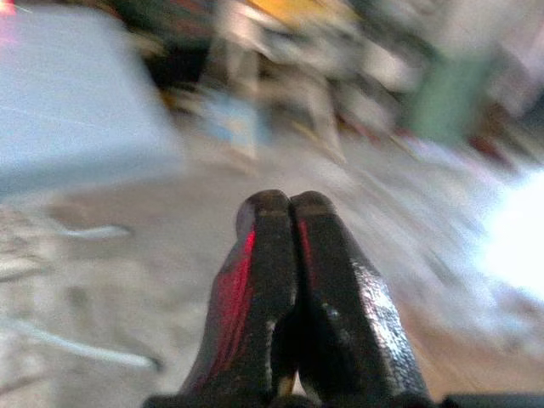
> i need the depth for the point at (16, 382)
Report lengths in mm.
888 mm
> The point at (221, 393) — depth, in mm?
63 mm
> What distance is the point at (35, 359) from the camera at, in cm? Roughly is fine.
93 cm
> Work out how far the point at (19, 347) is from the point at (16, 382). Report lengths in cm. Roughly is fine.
10 cm
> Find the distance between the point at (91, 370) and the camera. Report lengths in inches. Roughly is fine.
36 in
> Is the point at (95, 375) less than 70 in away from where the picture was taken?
Yes
